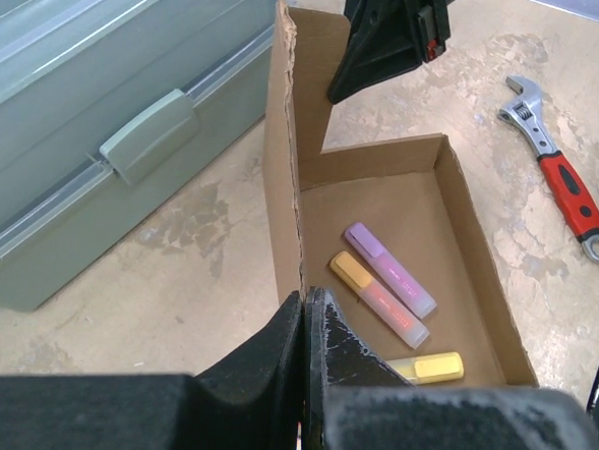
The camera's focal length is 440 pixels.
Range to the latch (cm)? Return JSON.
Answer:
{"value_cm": 39.4}
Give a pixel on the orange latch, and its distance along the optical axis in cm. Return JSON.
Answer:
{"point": null, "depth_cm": null}
